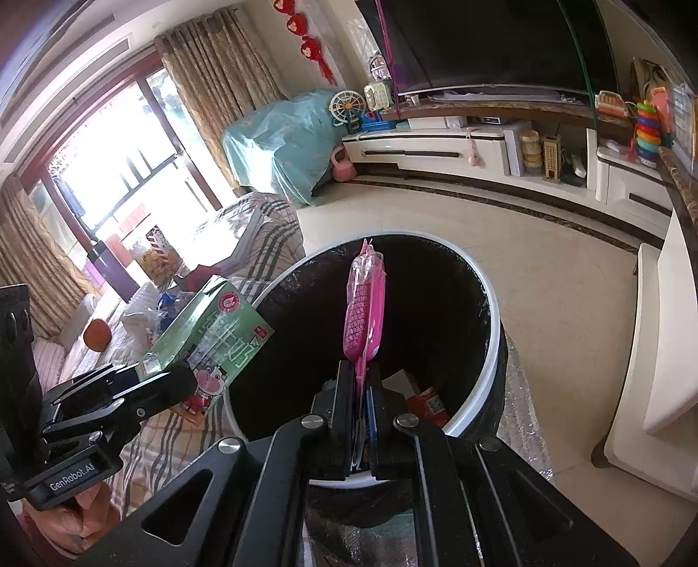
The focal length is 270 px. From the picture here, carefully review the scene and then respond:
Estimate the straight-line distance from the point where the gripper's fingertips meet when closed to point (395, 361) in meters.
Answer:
0.18

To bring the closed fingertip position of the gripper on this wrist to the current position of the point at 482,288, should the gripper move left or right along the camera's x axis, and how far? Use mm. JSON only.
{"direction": "right", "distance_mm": 77}

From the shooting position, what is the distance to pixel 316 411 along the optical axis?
87mm

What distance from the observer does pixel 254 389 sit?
19.8 cm

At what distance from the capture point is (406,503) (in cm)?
10.2

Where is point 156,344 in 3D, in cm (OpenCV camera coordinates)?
(-12.5, 2.8, 13.4)

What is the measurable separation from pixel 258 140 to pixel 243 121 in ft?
1.72

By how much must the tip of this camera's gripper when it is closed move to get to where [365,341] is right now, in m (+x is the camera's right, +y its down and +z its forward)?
(0.003, -0.020, -0.022)

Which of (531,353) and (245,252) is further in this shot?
(531,353)

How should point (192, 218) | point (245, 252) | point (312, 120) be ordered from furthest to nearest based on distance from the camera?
point (192, 218) → point (312, 120) → point (245, 252)

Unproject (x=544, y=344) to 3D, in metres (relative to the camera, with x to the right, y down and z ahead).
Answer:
(0.493, 0.117, 0.564)

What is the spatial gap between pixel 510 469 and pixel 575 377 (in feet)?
2.17

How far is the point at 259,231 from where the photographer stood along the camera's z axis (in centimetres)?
43.8

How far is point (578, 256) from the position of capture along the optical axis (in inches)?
26.49

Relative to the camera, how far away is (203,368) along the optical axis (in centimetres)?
13.4

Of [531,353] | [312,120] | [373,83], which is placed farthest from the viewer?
[312,120]

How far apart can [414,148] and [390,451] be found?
1.48 m

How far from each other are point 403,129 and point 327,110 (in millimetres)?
662

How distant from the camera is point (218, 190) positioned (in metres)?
2.32

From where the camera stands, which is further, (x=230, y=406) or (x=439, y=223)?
(x=439, y=223)

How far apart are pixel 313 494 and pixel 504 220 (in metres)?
1.12

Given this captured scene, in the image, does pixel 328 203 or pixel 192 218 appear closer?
pixel 328 203

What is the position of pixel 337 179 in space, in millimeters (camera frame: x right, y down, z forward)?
(-121, -877, 1810)

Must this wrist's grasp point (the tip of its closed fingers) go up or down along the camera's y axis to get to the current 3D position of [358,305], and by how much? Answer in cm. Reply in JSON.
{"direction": "up", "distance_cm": 3.4}

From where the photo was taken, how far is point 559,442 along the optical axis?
39.3 centimetres

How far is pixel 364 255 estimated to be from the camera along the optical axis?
0.394 ft

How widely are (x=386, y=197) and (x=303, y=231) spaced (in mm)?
511
